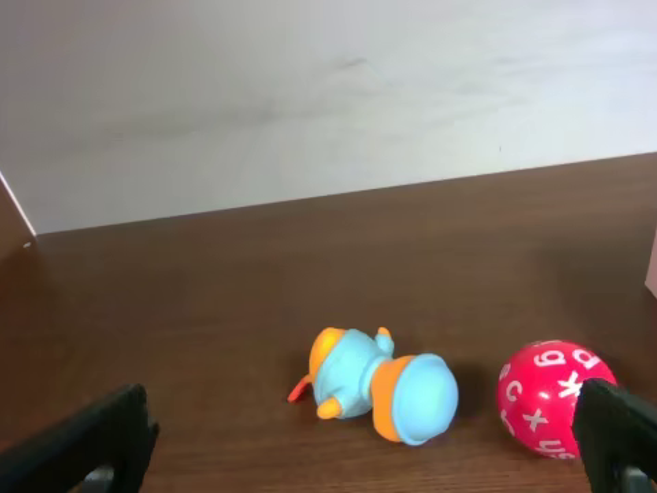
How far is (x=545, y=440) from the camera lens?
8.66 inches

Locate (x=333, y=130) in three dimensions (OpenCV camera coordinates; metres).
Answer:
(0.008, -0.153, 0.589)

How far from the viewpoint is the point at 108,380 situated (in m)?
0.383

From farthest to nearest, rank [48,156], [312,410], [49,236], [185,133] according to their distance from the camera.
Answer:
[49,236] → [48,156] → [185,133] → [312,410]

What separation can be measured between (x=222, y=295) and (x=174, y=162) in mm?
260

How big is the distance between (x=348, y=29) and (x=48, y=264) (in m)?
0.490

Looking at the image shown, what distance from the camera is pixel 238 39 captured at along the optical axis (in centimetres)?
54.9

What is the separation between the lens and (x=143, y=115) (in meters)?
0.608

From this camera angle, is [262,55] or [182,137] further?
[182,137]

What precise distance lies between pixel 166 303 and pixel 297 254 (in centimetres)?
14.4

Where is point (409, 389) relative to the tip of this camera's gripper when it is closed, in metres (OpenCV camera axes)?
(0.039, 0.047, 0.154)

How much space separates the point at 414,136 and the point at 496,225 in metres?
0.178

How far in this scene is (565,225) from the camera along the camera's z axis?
0.441 m

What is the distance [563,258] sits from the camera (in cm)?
39.5

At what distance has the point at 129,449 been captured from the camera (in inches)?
3.55

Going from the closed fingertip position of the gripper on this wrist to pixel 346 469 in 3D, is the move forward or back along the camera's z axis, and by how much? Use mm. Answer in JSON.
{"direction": "forward", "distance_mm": 170}

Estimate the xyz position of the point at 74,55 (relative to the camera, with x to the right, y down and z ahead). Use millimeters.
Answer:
(-315, -239, 582)

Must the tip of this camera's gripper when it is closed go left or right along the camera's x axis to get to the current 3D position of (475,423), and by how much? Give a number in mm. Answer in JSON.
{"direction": "right", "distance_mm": 84}

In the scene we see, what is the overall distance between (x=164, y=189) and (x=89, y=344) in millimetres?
281

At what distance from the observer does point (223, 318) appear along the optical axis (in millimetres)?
426

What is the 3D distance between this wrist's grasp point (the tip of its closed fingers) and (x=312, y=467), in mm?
204

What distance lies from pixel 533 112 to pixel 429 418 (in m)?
0.454

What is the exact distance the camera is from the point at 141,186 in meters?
0.658

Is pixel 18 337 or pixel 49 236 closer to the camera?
pixel 18 337

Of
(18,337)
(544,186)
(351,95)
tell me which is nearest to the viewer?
(18,337)

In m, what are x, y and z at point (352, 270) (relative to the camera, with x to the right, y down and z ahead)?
(0.025, 0.024, 0.450)
